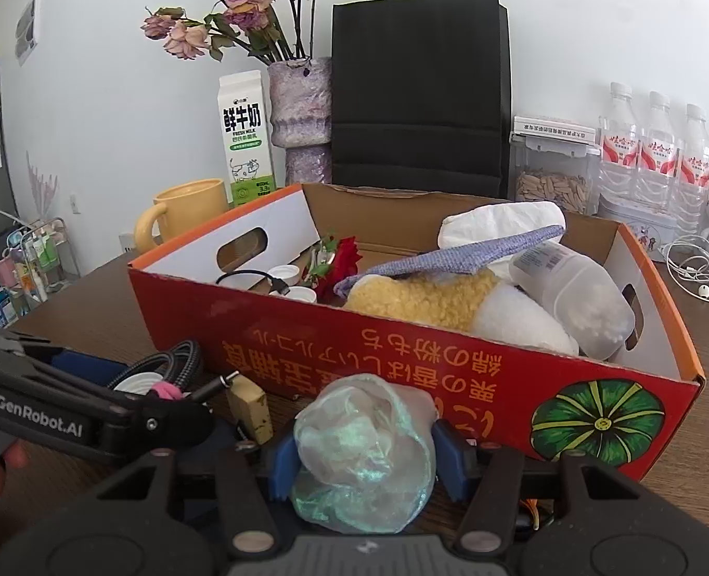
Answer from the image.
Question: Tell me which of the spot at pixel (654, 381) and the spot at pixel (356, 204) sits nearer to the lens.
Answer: the spot at pixel (654, 381)

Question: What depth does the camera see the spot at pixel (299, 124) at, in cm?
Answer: 57 cm

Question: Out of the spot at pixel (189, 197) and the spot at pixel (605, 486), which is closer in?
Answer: the spot at pixel (605, 486)

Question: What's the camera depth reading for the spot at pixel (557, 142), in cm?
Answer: 39 cm

